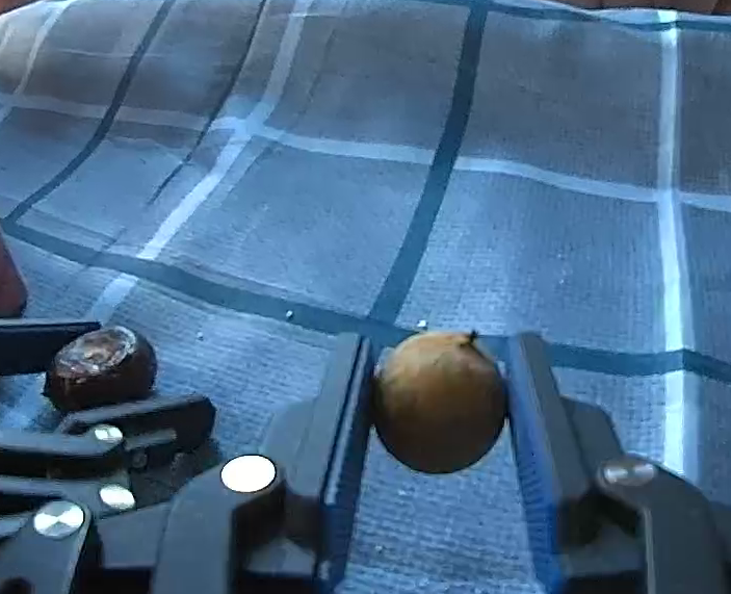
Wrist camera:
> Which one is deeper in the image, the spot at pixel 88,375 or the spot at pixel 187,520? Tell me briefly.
Looks like the spot at pixel 88,375.
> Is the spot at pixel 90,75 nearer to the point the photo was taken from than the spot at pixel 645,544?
No
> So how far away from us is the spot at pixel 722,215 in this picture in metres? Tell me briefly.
Roughly 0.246 meters.
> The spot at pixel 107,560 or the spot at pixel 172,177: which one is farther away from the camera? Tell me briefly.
Looks like the spot at pixel 172,177.
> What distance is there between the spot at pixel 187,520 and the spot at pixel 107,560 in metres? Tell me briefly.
Close to 0.013 meters.
